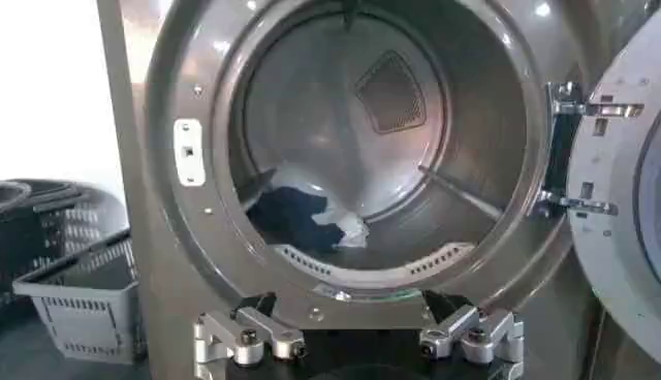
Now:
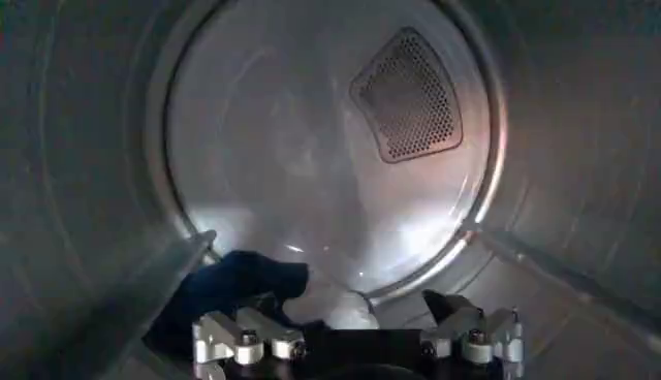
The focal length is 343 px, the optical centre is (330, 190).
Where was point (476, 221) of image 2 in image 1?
[434, 171]
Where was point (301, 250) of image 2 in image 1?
[318, 188]
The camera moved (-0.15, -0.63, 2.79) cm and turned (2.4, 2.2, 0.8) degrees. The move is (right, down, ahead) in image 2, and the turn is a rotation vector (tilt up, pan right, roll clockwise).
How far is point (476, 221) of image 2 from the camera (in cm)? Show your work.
Match in image 1: (434, 171)
Lens distortion: small
Without the rotation = (434, 171) rotated by (-2.4, -2.2, -0.8) degrees = (419, 184)
Parallax in x = 419 − 476 = -57 px
Pixels from centre = 419 − 330 = 89 px
Depth = (focal length × move right − pixels from centre × move ahead) ÷ parallax = (343 × (-0.15) − 89 × 2.79) ÷ (-57) = (-51.45 − 248.31) ÷ (-57) = -299.76 ÷ (-57) = 5.3 cm
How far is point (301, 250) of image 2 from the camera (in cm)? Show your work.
Match in image 1: (318, 188)
Lens distortion: small
Without the rotation = (318, 188) rotated by (-2.4, -2.2, -0.8) degrees = (305, 203)
Parallax in y = 203 − 250 = -47 px
Pixels from centre = 203 − 190 = 13 px
Depth = (focal length × move down − pixels from centre × move ahead) ÷ parallax = (343 × (-0.63) − 13 × 2.79) ÷ (-47) = (-216.09 − 36.27) ÷ (-47) = -252.36 ÷ (-47) = 5.4 cm
